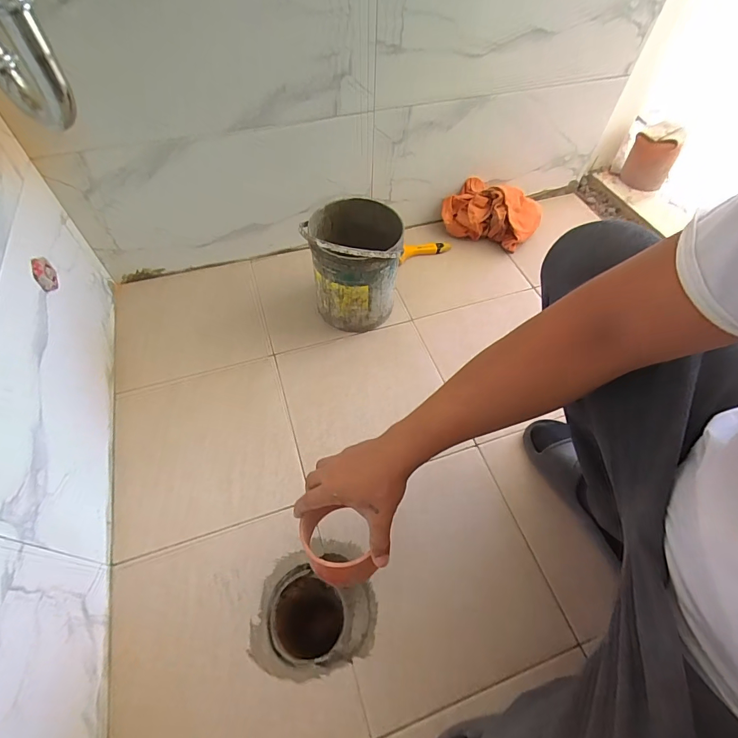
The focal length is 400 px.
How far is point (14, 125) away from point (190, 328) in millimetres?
450

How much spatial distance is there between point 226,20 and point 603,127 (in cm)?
92.6

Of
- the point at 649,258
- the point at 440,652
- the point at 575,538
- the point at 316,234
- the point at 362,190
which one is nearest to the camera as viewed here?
the point at 649,258

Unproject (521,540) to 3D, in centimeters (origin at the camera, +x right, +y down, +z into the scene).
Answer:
(24.2, 27.1, 64.5)

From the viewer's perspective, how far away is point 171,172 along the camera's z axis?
71.7 cm

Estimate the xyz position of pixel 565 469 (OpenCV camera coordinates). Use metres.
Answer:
(0.313, 0.159, 0.643)

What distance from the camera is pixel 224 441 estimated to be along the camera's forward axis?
0.689 meters

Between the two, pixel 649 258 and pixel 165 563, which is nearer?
pixel 649 258

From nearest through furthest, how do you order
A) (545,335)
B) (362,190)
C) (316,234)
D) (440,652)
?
(545,335)
(440,652)
(316,234)
(362,190)

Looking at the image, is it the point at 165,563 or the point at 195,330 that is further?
the point at 195,330

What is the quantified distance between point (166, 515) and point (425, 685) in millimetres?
439

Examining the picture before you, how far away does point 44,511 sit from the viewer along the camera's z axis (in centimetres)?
47.5

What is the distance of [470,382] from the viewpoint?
40.7 cm

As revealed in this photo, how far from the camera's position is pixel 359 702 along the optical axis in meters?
0.520

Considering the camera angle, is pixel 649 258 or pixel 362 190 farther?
pixel 362 190

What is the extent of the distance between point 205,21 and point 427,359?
64.1cm

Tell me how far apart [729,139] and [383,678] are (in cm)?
201.1

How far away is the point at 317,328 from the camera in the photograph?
0.868 metres

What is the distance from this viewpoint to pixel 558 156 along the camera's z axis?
1004 millimetres

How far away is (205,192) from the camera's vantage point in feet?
2.540

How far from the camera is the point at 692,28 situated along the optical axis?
998 millimetres

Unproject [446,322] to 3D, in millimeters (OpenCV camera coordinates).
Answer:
(169, -104, 870)

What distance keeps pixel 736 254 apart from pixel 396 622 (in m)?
0.575
